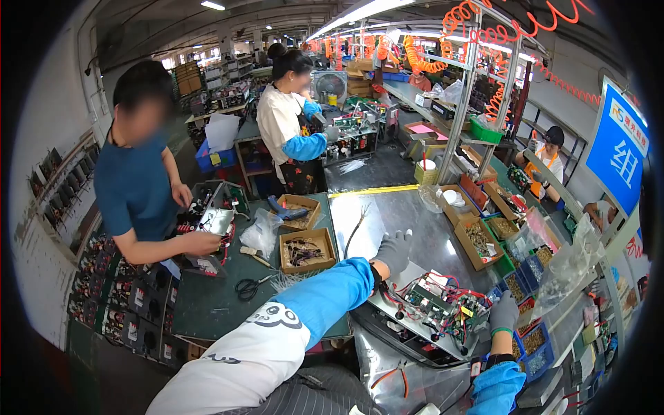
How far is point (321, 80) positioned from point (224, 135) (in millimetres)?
1209

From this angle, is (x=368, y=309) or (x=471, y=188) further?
(x=471, y=188)

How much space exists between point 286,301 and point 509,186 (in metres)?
1.71

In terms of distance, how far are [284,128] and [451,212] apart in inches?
37.28

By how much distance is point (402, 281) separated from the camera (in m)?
0.60

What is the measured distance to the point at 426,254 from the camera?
0.88 meters

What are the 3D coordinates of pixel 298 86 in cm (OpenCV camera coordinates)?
(-18.4, -66.7, 103.2)

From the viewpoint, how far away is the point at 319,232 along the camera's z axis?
0.94m

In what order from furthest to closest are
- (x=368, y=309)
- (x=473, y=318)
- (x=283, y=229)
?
1. (x=283, y=229)
2. (x=368, y=309)
3. (x=473, y=318)

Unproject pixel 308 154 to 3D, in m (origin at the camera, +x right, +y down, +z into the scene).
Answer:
(-0.123, -0.271, 1.080)

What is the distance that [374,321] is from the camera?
26.22 inches

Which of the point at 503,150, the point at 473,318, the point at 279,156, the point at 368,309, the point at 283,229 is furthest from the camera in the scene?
the point at 503,150

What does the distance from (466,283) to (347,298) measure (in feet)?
2.33

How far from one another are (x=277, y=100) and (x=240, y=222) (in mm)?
627

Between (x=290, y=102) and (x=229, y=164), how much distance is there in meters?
1.10

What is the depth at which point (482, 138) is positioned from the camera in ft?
2.85

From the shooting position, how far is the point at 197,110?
2.25m

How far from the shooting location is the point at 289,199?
1097 mm

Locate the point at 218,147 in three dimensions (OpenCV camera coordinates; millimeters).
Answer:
(-1229, -647, 2007)

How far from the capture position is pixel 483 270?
0.80 m

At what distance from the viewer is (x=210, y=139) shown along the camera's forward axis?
192.7 centimetres

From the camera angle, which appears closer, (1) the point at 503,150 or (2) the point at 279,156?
(2) the point at 279,156
